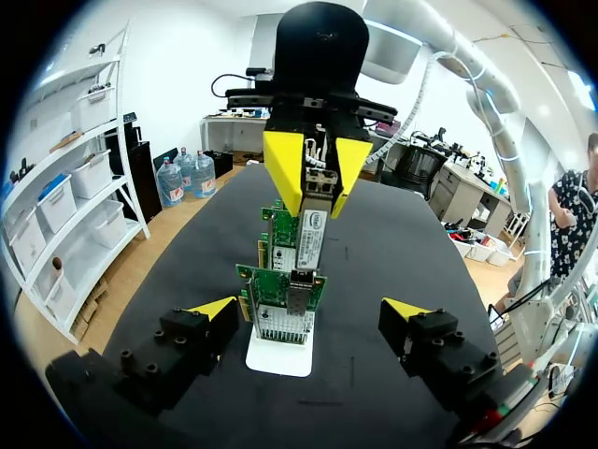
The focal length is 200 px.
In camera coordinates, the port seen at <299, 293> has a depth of 12.5 centimetres.
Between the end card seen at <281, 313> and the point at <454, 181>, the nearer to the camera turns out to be the end card seen at <281, 313>.
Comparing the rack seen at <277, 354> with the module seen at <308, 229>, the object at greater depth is the rack.
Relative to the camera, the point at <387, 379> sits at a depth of 18.9 centimetres.
